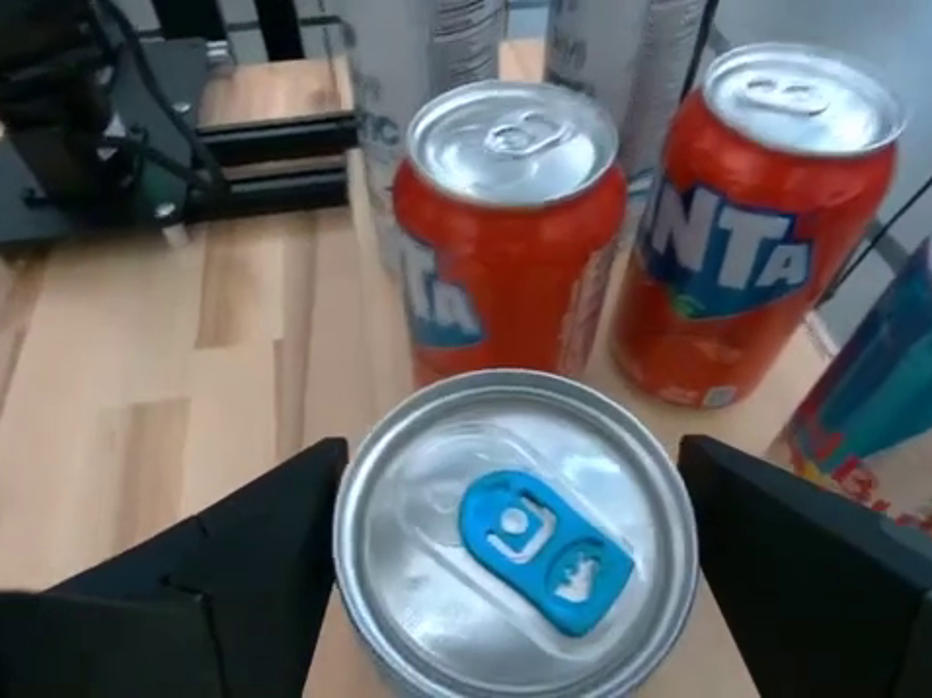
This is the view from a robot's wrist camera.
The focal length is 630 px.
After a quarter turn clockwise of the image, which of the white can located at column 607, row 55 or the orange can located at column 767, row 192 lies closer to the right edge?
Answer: The white can.
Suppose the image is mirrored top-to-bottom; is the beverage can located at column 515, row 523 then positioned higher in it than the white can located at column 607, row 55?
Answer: Yes.
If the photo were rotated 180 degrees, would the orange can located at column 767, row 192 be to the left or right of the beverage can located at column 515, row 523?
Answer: Left.
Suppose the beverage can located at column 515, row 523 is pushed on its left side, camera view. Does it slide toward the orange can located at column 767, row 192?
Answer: Yes.
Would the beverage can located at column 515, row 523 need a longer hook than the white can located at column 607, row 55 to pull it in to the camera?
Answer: No.
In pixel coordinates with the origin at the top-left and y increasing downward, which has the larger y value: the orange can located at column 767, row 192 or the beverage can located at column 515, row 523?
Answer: The beverage can.
